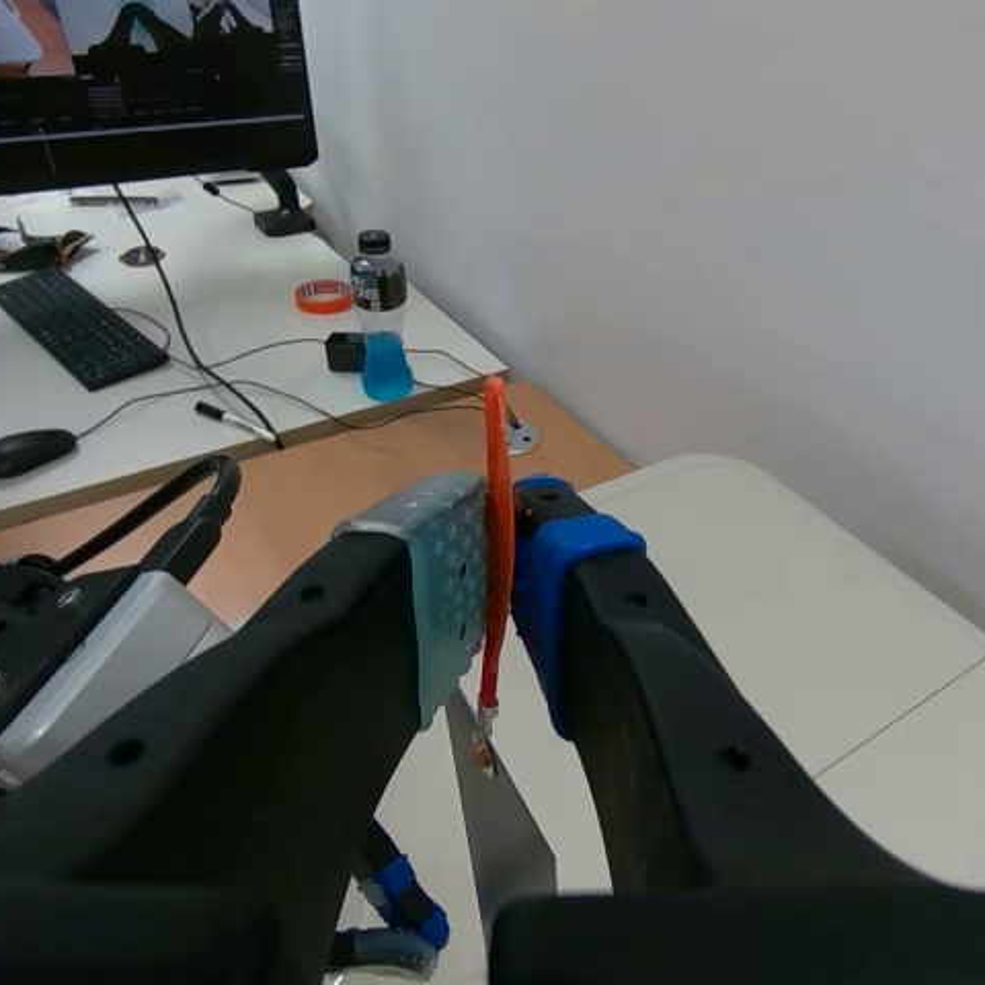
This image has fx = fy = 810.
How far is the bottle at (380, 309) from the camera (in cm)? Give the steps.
True span ≈ 22.5 cm
Edges: (373, 230), (390, 400)
Span in pixels = √((390 - 373)² + (400 - 230)²) = 171 px
Distance = focal length × true span / span in pixels = 810 × 22.5 / 171 = 106.6 cm
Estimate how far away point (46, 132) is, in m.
1.139
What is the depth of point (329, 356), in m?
1.120
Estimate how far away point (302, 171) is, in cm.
162.8
